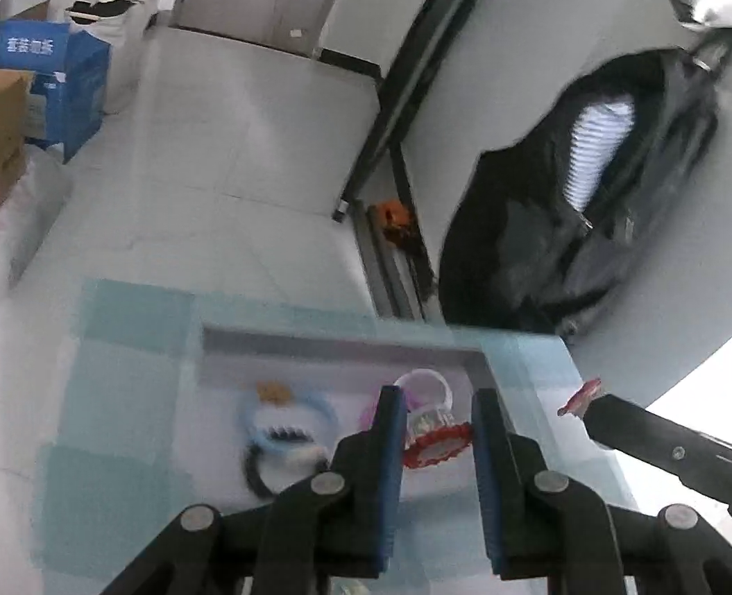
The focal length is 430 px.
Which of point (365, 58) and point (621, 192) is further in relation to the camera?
point (365, 58)

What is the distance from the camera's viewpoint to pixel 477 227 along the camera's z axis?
545 millimetres

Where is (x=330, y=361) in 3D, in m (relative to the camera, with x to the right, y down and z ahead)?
(-0.022, 0.038, 0.255)

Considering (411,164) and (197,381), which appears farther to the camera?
(411,164)

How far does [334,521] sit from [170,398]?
7.96 inches

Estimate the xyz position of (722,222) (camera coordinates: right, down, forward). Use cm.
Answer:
(38.2, -8.4, 33.9)

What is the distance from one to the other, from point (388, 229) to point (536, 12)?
2.214ft

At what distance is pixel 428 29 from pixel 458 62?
16.47 inches

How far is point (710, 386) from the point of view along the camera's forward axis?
394mm

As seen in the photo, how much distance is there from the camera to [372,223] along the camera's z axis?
1138 millimetres

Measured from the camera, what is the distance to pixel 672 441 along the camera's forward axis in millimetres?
111

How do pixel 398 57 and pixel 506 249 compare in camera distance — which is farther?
pixel 398 57

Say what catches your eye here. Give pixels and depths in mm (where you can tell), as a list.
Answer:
- red scalloped charm (434, 444)
- open grey cardboard box (212, 363): 233 mm

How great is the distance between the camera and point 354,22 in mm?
1926

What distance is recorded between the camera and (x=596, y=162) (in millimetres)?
376

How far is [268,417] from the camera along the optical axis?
25.3 cm

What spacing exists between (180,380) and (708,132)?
54.4 centimetres

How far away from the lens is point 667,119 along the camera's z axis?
1.070ft
